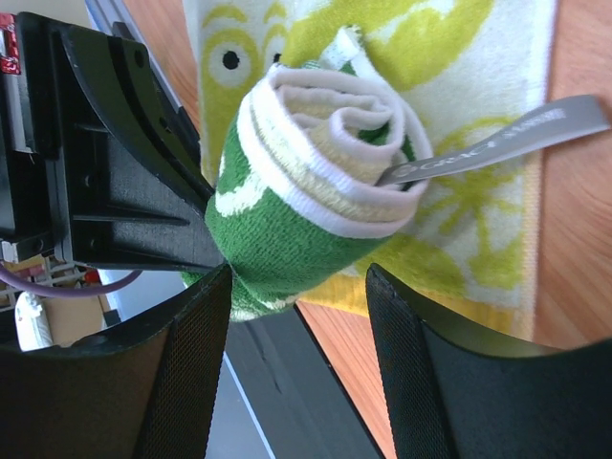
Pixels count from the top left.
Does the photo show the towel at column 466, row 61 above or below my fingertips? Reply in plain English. In the photo, the towel at column 466, row 61 is above the fingertips.
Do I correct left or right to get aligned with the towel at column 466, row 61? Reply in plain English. The answer is right.
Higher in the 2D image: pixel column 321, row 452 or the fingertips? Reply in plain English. The fingertips are higher in the 2D image.
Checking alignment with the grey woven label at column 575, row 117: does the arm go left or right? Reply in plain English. The answer is right.
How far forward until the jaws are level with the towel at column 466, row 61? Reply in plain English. 3 cm more.
